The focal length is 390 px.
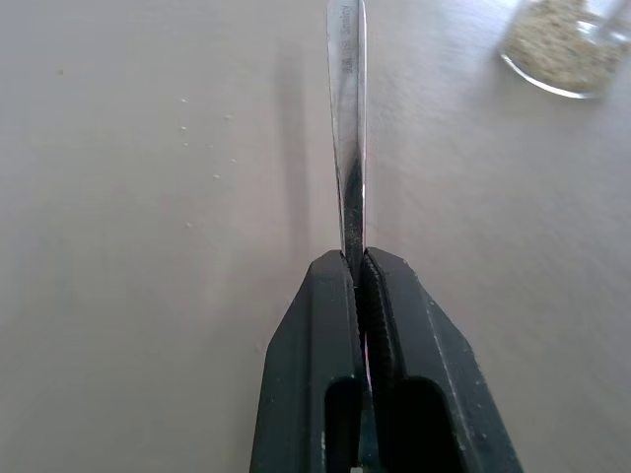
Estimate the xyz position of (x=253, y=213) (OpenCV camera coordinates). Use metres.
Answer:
(-0.025, -0.009, 0.143)

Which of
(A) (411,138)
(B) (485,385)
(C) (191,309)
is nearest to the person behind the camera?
(B) (485,385)

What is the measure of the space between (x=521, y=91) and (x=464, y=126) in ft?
0.141

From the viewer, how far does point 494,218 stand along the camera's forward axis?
0.149 m

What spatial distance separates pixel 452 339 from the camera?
6.6cm

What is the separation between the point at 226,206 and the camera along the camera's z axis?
0.468 feet

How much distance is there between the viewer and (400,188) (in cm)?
15.2

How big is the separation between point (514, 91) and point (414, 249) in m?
0.107

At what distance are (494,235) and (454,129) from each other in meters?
0.053

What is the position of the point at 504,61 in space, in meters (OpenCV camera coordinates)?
(0.094, -0.090, 0.195)

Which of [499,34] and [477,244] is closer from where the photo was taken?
[477,244]

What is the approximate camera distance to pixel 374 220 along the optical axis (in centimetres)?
14.4

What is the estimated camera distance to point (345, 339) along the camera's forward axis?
6.5cm

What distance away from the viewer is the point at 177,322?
0.394 feet

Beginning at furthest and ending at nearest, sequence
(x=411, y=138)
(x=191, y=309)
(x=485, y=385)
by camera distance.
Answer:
(x=411, y=138) > (x=191, y=309) > (x=485, y=385)

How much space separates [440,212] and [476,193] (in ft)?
0.063

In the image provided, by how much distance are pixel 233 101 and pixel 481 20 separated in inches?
5.73

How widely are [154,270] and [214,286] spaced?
0.071ft

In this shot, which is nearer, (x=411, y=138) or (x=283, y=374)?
(x=283, y=374)

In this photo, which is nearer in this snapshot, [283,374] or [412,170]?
[283,374]

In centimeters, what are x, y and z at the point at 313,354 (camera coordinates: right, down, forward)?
(-0.1, 1.9, 6.3)

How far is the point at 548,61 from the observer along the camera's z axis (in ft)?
0.627

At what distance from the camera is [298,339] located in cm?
6.6
